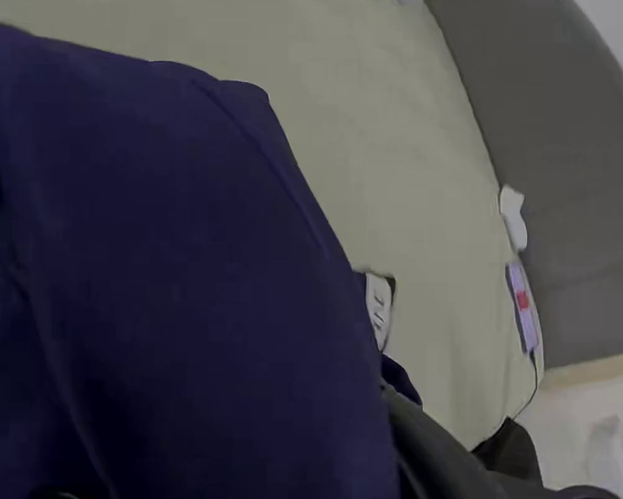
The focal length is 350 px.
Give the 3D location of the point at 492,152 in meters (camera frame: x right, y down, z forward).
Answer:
(0.408, -0.215, 0.709)

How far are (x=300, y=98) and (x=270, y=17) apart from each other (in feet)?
0.345

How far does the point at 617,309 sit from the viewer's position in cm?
48.4

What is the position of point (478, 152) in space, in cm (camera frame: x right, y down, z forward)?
(34.1, -19.4, 65.0)

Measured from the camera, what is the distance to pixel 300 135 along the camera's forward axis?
0.954 feet

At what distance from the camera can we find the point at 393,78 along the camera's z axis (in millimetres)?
465

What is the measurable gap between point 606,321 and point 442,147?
0.454 m

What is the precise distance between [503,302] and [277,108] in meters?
0.455

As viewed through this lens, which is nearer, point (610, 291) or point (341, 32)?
point (341, 32)

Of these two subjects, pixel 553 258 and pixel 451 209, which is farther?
pixel 553 258

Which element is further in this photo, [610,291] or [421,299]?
[610,291]

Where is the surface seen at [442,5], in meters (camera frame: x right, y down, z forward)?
(0.385, -0.718, 0.833)

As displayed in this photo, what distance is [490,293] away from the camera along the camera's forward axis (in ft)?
1.578

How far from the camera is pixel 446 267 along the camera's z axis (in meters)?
0.403

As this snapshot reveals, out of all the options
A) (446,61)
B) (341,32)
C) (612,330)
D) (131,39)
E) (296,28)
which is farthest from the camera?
(446,61)

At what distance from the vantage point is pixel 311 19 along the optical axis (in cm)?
36.5

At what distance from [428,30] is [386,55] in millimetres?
394

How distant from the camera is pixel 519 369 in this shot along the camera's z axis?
49.7cm

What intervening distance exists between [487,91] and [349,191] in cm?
65.4

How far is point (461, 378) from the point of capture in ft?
1.193

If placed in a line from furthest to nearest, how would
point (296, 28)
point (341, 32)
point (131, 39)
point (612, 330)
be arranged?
point (612, 330), point (341, 32), point (296, 28), point (131, 39)

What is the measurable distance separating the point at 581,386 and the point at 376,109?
0.636 meters

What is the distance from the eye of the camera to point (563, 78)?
22.69 inches
